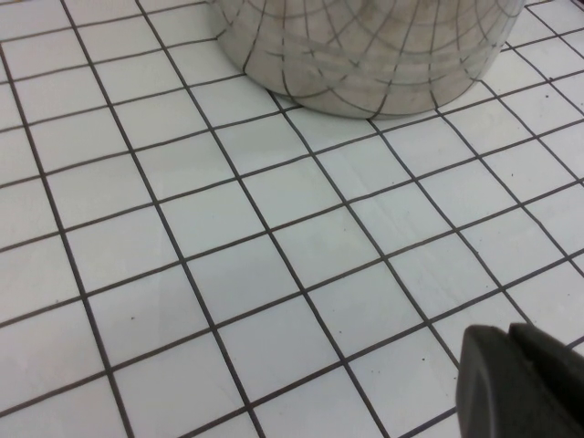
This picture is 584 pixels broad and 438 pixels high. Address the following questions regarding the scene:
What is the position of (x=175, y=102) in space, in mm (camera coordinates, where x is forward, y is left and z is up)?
(362, 74, 81)

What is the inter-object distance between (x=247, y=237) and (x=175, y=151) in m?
0.078

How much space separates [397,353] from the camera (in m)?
0.274

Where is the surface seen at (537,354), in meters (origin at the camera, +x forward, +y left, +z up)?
(0.096, -0.043, -0.022)

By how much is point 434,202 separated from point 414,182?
1.7 cm

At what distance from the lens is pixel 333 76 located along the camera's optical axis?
1.103ft

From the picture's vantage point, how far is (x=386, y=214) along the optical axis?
323 millimetres

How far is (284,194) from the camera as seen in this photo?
323mm

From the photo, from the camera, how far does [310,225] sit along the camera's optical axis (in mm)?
312

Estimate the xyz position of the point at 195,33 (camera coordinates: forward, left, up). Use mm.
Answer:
(405, 68, 141)

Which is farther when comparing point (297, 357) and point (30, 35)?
point (30, 35)

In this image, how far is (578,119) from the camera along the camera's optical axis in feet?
1.297

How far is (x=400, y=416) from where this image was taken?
257mm

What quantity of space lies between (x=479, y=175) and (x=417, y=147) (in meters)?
0.042

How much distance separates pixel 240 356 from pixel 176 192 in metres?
0.106

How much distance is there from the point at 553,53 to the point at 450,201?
19.3cm

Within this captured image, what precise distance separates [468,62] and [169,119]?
0.193 m

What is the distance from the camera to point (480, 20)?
0.321m

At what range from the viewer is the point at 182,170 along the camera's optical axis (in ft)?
1.079

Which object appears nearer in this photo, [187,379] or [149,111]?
[187,379]

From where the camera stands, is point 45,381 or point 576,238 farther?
point 576,238
